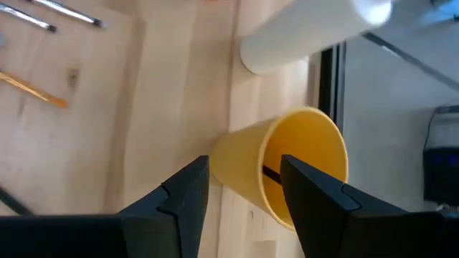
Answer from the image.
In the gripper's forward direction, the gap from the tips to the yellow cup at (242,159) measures 2.0 inches.
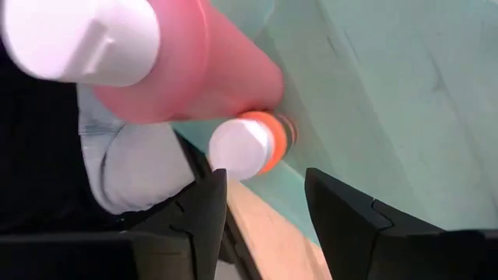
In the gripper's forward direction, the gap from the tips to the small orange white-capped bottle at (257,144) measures 0.2 inches.
